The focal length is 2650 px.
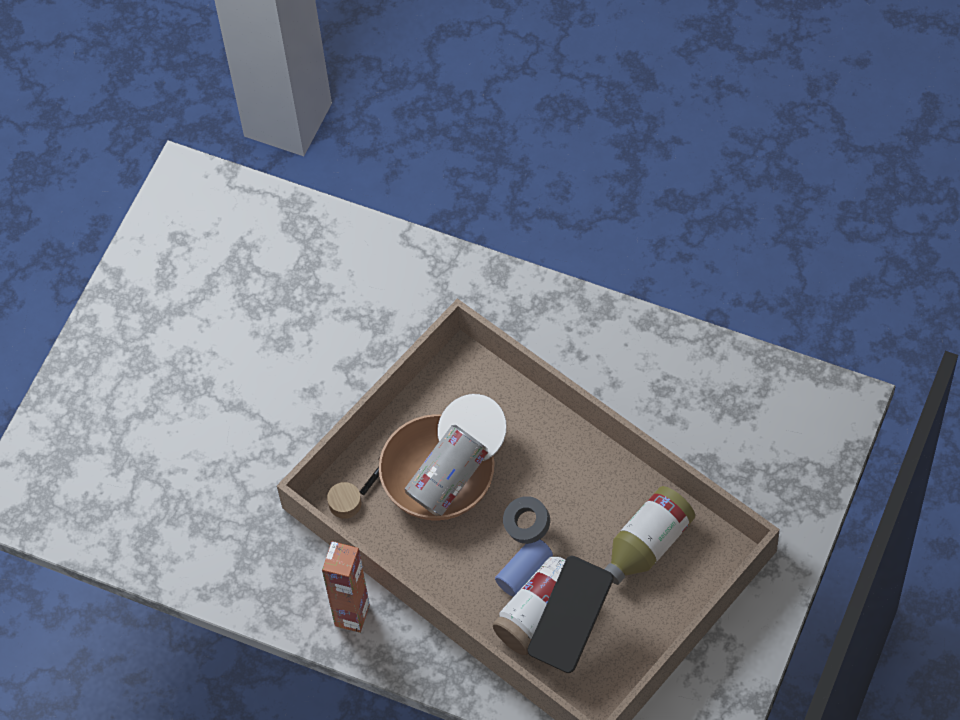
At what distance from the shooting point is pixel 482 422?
3.846 meters

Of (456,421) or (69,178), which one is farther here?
(69,178)

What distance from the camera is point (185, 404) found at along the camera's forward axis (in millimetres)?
3966

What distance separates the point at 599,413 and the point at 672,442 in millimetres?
122

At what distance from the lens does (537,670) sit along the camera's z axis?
12.249 ft

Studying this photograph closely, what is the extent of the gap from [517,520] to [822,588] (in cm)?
101.0

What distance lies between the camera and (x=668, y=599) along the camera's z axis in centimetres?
377.7

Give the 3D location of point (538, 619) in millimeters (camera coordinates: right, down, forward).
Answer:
(82, 362, 3701)

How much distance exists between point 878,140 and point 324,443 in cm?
167.5

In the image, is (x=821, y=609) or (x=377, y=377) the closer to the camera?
(x=377, y=377)

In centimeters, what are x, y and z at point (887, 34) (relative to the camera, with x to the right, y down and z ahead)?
(79.8, -63.8, 519.7)

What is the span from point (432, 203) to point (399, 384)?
3.829 feet

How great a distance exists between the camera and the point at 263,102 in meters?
4.998

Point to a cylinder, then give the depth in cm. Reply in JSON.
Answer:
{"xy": [344, 500], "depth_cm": 384.9}

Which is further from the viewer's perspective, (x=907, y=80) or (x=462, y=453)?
(x=907, y=80)

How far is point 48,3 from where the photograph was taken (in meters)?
5.320

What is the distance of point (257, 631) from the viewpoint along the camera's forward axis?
12.414 feet

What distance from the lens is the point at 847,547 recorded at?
467.3 centimetres
